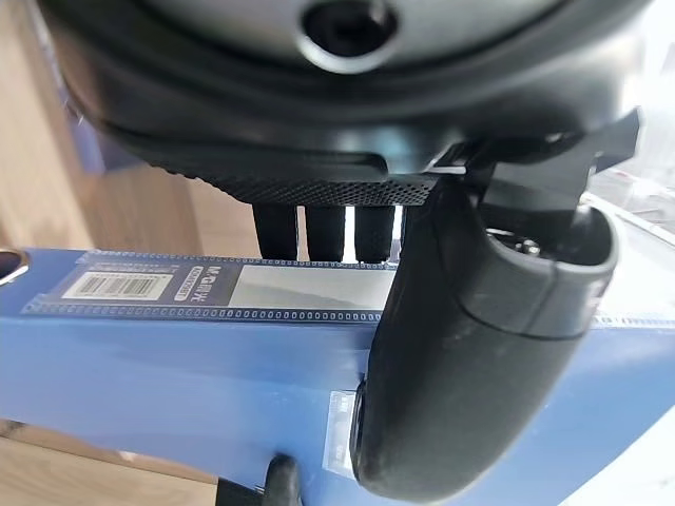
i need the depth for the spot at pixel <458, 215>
2.2 inches

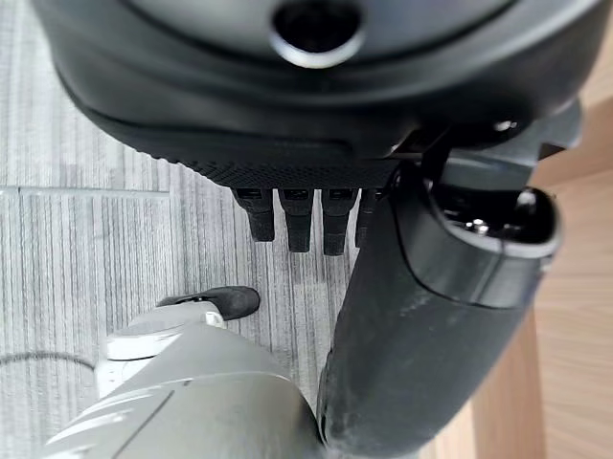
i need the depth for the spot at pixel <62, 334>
19.5 inches

